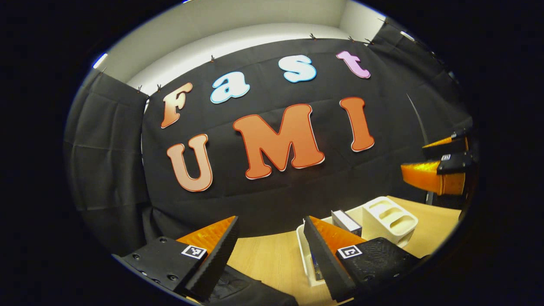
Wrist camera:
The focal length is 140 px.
Q1. Find the real distance, not the image one, between point (158, 201) and point (215, 212).
A1. Straight line: 46.2 centimeters.

Q2. Now find how far point (196, 177) is from point (270, 128).
A2. Close to 46.9 centimeters.

Q3. Give me the range from the camera to point (270, 128).
A3. 61.5 centimeters.

Q4. What's the 3D distance point (332, 132) to point (318, 92)?
A4. Looks like 23.8 centimeters.

Q5. depth of point (373, 108)
A5. 60.2 centimeters from the camera.

Q6. what depth is point (318, 92) at
A6. I'd say 61.5 centimeters.

Q7. Given 30 centimeters, is point (215, 212) nearer the camera than that? Return a boolean.
A7. False

